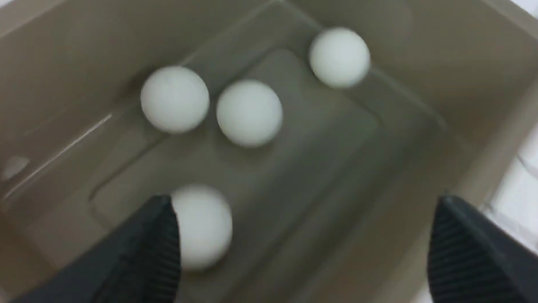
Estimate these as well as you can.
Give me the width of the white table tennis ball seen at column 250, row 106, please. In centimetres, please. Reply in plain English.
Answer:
Maybe 4.1 centimetres.
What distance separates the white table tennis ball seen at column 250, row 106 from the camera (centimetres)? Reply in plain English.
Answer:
The depth is 30.8 centimetres.
